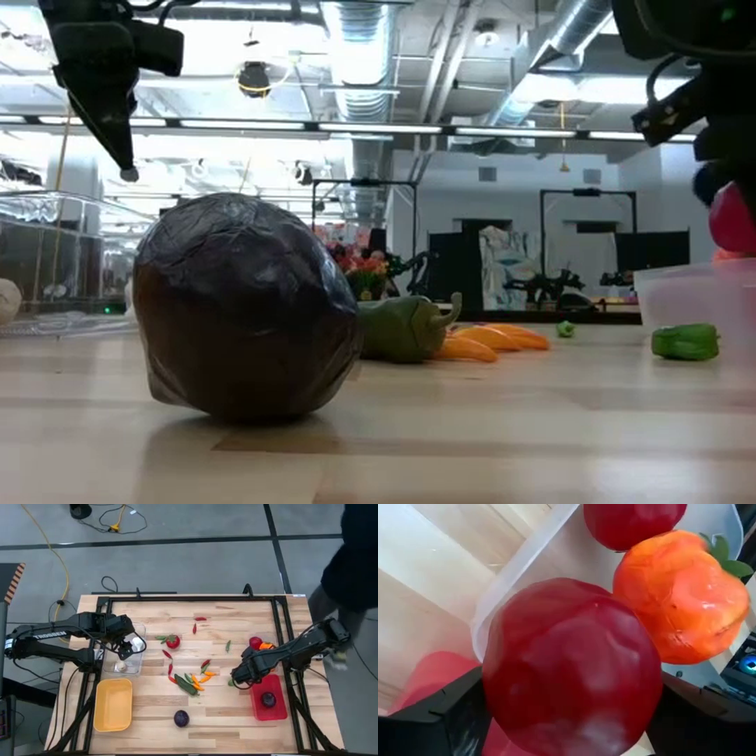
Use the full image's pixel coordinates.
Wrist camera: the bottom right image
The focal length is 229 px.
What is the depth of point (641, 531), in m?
0.143
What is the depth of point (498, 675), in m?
0.073
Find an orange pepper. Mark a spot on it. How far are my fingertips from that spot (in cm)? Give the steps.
Where the fingertips would meet: at (563, 670), depth ≈ 10.9 cm
Orange pepper: at (679, 592), depth ≈ 11.0 cm
Forward = object depth - fingertip depth = 11.0 - 10.9 = 0.1 cm
Right of the fingertips ≈ 5.6 cm
Down from the fingertips ≈ -3.7 cm
Total distance = √(forward² + right² + down²) = √(0.1² + 5.6² + (-3.7)²) = 6.7 cm
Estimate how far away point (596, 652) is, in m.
0.065
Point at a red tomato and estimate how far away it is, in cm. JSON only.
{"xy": [570, 672], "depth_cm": 6.5}
